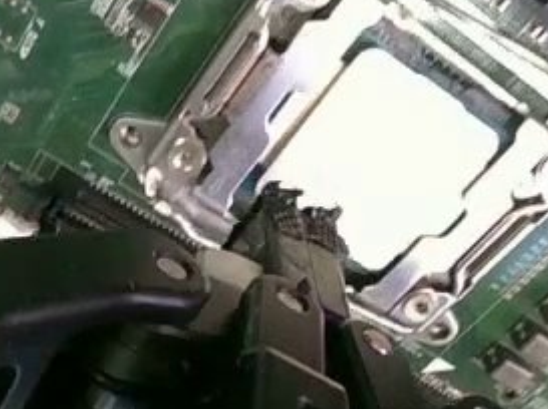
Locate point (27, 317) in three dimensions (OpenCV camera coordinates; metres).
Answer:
(-0.027, 0.012, 0.086)

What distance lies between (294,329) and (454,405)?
0.027 metres

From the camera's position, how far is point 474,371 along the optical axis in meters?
0.215

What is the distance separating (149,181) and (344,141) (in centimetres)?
4.5

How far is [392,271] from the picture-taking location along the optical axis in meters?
0.192

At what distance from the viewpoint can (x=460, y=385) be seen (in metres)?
0.218

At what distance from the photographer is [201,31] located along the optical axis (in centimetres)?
17.2

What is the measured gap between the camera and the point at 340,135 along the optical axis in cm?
17.5

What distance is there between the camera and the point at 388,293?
196 millimetres

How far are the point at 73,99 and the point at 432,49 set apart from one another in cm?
7.8

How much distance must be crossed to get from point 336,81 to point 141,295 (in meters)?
0.084

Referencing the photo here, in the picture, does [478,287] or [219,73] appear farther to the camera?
[478,287]

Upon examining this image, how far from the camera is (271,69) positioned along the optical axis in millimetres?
169

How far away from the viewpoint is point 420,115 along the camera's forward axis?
0.173 m

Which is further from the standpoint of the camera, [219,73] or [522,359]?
[522,359]

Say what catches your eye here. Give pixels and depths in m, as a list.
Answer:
- cpu cover (274, 25): 0.167 m

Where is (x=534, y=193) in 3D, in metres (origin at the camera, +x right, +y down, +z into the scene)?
(0.059, -0.002, 0.187)
